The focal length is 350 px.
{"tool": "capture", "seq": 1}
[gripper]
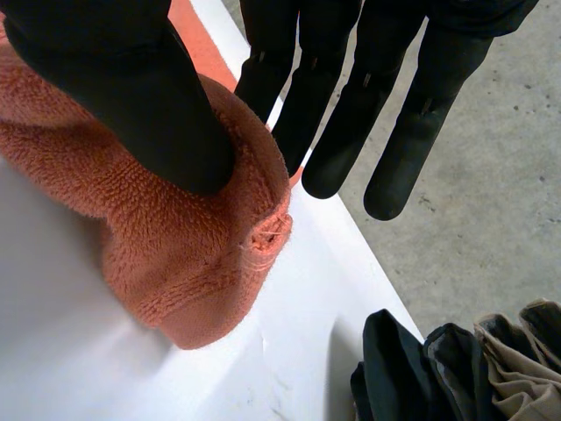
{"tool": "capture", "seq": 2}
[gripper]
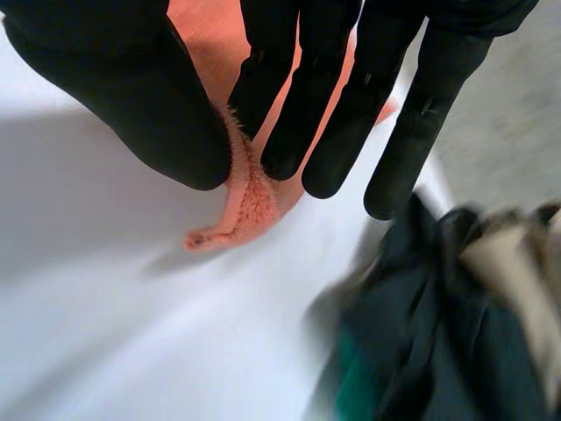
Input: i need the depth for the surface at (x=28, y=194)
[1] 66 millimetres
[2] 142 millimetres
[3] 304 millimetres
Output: [2] 142 millimetres
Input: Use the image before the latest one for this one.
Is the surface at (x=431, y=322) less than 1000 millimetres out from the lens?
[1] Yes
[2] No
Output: [1] Yes
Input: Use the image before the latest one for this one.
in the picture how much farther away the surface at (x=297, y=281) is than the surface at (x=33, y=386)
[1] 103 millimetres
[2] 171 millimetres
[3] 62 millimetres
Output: [2] 171 millimetres
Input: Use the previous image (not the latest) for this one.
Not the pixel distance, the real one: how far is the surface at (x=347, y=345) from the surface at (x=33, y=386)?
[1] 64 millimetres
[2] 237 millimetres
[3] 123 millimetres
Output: [2] 237 millimetres
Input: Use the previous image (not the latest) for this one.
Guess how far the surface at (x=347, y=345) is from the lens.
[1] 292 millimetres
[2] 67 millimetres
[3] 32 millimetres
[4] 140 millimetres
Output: [1] 292 millimetres
